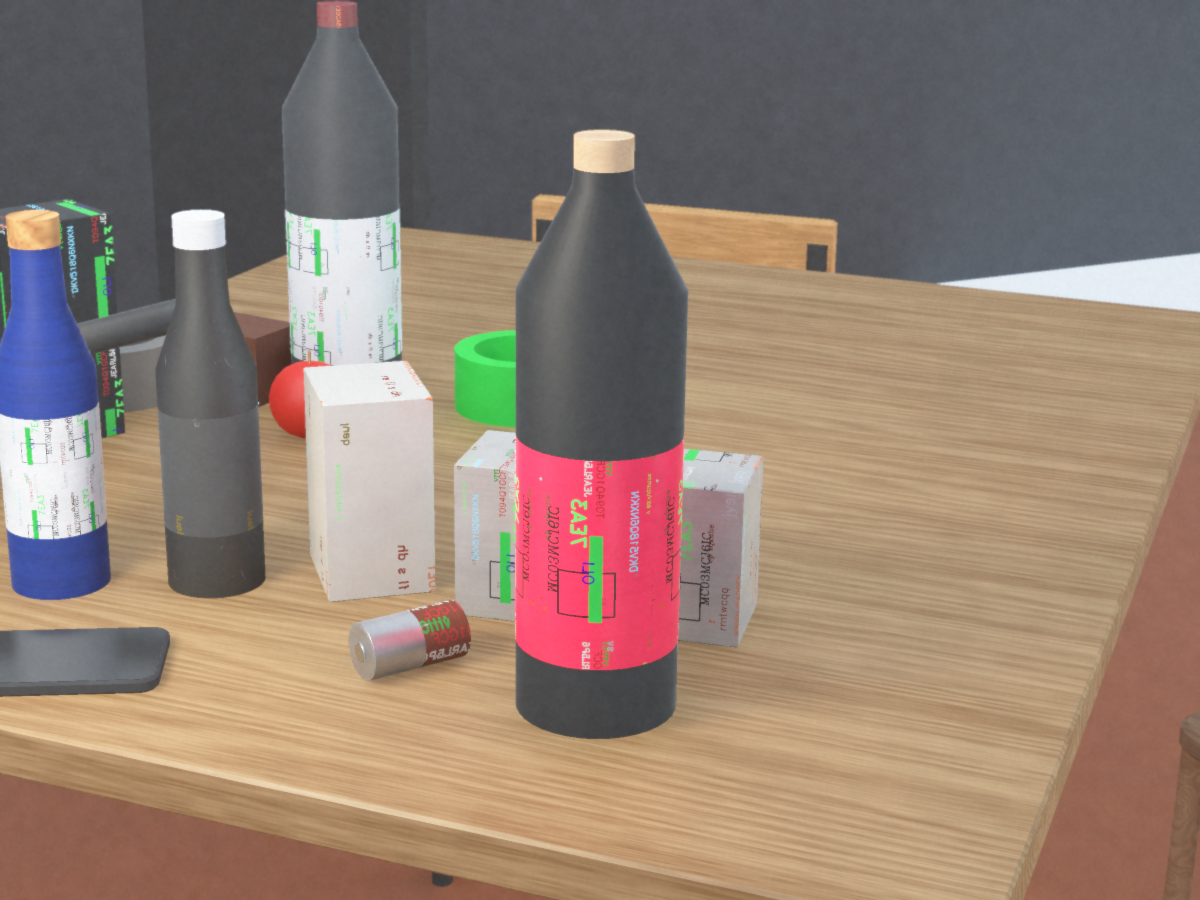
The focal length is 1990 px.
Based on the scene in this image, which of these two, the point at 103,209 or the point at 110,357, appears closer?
the point at 110,357

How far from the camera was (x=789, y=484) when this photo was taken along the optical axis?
142.4 centimetres

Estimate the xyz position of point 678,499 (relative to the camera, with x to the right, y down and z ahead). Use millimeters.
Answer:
(41, 26, 1036)

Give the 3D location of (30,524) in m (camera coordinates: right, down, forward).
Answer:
(-0.342, 0.045, 1.196)

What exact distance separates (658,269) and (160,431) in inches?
14.53

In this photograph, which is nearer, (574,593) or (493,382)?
(574,593)

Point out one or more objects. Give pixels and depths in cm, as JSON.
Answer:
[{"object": "battery", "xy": [409, 640], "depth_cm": 110.6}]

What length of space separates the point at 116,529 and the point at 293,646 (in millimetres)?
231

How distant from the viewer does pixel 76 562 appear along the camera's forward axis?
1209 mm

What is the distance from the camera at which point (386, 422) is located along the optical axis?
1186mm

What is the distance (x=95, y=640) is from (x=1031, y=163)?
497.9 cm

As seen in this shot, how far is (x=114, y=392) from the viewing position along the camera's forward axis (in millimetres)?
1494

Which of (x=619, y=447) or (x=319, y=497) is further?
(x=319, y=497)

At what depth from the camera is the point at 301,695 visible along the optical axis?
109.3 cm

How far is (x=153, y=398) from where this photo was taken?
1568 mm

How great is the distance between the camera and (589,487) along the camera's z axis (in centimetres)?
100.3

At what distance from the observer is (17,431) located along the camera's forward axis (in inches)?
46.36

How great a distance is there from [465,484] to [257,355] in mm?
447
